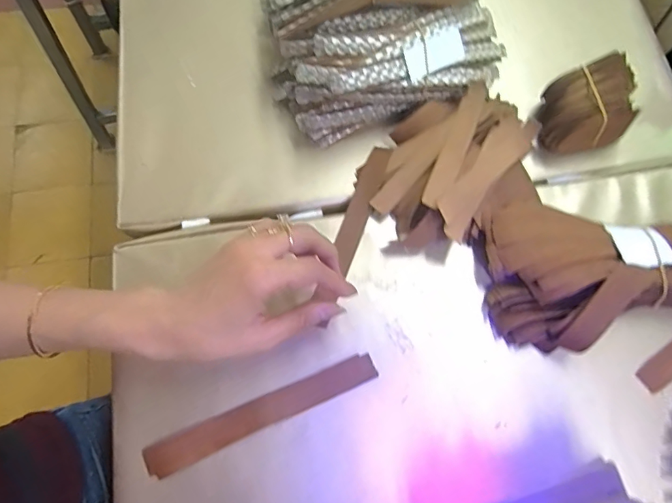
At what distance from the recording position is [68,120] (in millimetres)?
1181

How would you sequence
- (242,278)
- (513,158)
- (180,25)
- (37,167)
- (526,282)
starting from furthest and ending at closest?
(37,167) > (180,25) > (513,158) > (526,282) > (242,278)

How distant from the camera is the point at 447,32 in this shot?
1.209ft

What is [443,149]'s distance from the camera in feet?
1.21

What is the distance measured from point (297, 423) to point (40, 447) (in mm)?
232

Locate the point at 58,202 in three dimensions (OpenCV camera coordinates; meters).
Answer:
(-0.691, -0.123, 1.138)

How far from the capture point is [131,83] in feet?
1.40

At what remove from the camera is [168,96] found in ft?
1.40

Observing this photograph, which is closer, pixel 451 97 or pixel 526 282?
pixel 526 282

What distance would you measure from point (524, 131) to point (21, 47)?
1.39 m

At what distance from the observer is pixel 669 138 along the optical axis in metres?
0.41

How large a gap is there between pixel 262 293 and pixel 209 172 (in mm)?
167

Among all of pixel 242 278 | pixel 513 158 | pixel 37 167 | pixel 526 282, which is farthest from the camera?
pixel 37 167

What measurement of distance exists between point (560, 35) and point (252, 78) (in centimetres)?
30.7

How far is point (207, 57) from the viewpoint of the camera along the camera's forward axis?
441mm

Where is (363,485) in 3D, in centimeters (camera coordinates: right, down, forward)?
(1.9, 16.5, 32.2)

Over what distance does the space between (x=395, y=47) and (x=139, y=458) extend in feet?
1.19

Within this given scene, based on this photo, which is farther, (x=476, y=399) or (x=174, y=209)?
(x=174, y=209)

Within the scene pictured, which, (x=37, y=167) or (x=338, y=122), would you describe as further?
(x=37, y=167)

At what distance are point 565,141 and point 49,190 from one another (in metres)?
1.17

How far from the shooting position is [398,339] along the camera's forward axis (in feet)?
1.16

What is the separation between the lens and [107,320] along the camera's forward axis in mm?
292

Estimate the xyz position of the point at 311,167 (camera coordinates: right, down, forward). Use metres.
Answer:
(-0.022, -0.074, 0.405)
